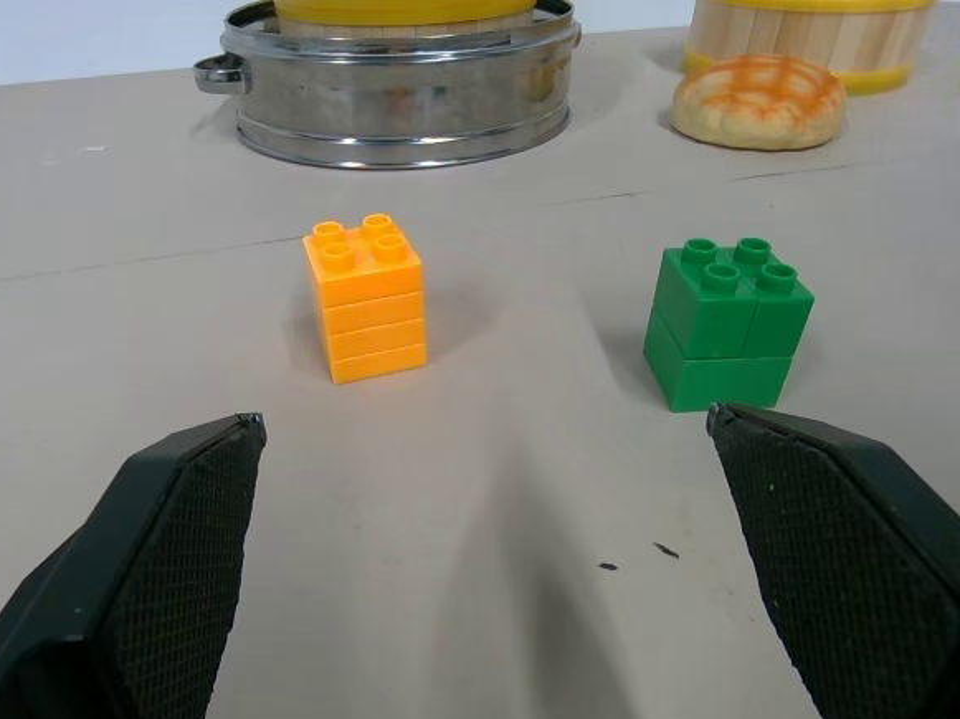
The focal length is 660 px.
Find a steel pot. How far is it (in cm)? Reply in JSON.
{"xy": [443, 99], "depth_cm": 34.2}
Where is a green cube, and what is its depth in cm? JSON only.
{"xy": [752, 380], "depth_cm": 18.7}
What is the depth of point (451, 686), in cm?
13.0
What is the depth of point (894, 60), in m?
0.453
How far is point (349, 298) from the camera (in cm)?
18.9
